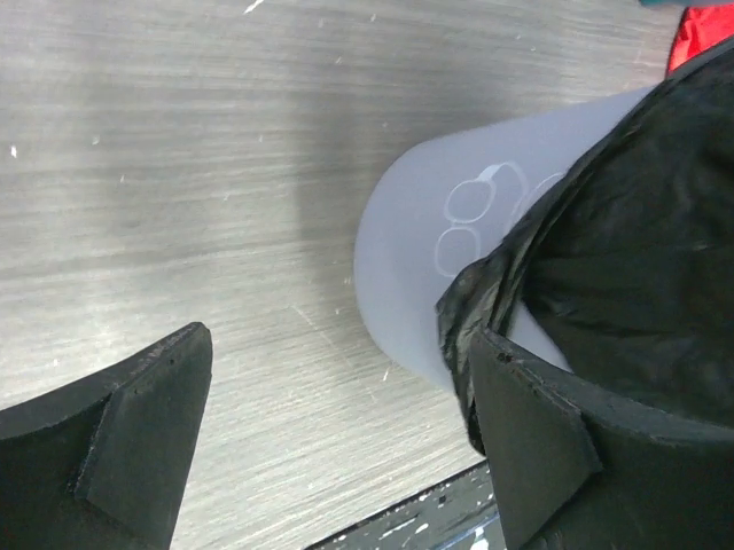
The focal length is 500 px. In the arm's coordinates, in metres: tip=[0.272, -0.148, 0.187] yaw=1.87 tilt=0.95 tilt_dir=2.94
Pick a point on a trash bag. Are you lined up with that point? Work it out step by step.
Trash bag: at (707, 182)
Where the gripper would land if lowered straight down: (181, 289)
Error right in the image ≈ 0.093 m
Error up in the image ≈ 0.047 m
Image right, in the arm's axes = (cos(yaw), sin(yaw)) = (cos(1.87), sin(1.87)) = (-0.295, 0.956)
Image up, in the arm's axes = (-sin(yaw), cos(yaw)) = (-0.956, -0.295)
Move = error right · image right + error up · image up = 0.093 · (-0.295, 0.956) + 0.047 · (-0.956, -0.295) = (-0.072, 0.075) m
Target = tip + move = (0.272, -0.148) + (-0.072, 0.075) = (0.200, -0.073) m
Distance to move = √((-0.072)² + 0.075²) = 0.104 m
Lined up (within 0.02 m)? 0.104 ≥ 0.02, so no
